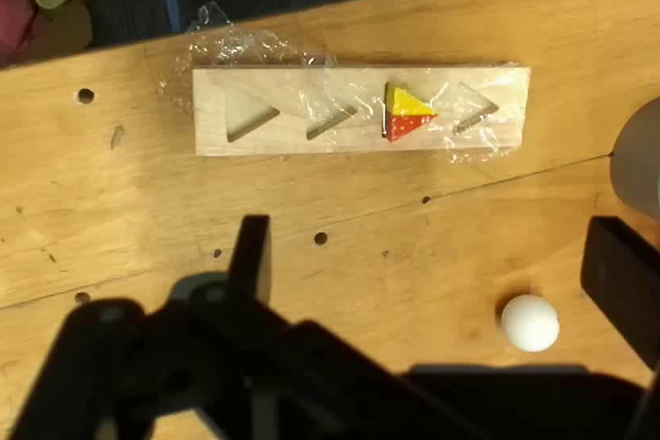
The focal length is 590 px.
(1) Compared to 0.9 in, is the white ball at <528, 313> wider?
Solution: yes
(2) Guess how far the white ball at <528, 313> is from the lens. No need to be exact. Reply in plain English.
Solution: From the lens, the white ball at <528, 313> is about 42 cm away.
